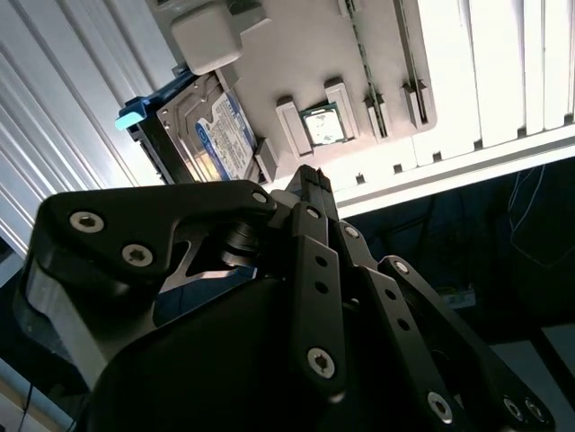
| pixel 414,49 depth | 29.8 cm |
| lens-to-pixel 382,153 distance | 36.2 cm |
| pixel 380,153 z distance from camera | 36.2 cm |
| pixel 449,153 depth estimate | 35.7 cm |
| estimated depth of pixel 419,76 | 30.9 cm |
